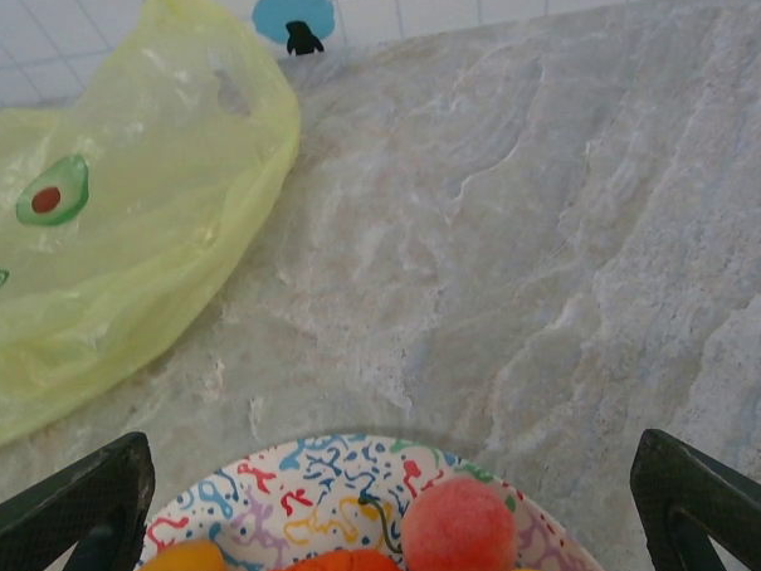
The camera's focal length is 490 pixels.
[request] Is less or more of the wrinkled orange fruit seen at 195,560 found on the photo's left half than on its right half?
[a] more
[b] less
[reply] a
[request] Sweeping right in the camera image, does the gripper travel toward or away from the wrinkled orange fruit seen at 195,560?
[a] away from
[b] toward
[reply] a
